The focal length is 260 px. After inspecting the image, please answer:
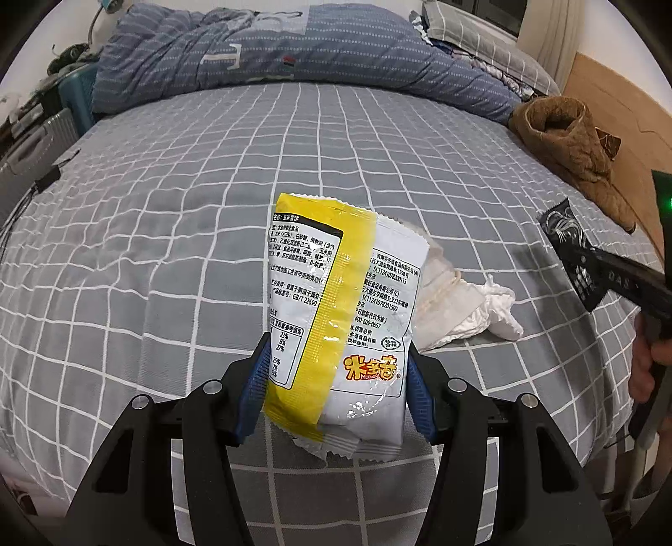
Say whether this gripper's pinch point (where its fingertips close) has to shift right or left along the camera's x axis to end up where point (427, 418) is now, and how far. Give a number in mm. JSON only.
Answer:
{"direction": "right", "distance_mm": 29}

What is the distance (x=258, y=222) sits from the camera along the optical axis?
0.220m

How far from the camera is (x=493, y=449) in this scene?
0.119m

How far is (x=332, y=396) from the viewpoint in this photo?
0.087 metres

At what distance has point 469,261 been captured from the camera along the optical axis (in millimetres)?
222

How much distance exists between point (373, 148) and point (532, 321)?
30.7cm

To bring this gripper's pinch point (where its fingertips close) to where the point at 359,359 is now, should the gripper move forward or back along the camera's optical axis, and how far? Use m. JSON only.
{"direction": "back", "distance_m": 0.038}

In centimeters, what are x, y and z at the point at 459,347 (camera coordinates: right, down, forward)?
(9.3, 5.3, 17.0)

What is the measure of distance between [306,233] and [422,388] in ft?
0.233

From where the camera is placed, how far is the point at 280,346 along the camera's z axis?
0.091 metres

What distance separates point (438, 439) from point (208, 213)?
0.248m

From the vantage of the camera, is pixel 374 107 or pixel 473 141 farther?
pixel 374 107

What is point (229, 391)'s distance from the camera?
0.239 feet

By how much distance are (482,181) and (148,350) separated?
44.7 centimetres

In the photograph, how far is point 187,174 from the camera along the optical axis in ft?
0.873

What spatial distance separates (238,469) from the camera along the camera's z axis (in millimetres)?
106

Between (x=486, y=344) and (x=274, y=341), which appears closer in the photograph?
(x=274, y=341)

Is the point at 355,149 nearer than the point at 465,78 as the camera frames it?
Yes

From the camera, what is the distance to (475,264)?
22.0 centimetres

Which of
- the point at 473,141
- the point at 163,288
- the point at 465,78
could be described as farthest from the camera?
the point at 465,78

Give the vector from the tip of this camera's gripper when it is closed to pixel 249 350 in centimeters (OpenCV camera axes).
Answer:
(-5.3, 1.3, 2.3)

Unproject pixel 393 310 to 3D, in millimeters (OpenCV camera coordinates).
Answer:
(24, 14, 100)

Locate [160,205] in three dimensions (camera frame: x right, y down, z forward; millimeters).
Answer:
(-188, -77, 228)

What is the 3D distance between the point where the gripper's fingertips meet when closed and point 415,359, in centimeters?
4.9

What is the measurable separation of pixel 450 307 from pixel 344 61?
73.2 centimetres

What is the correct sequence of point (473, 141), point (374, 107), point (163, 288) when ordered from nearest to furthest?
point (163, 288), point (473, 141), point (374, 107)

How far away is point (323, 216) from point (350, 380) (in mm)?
64
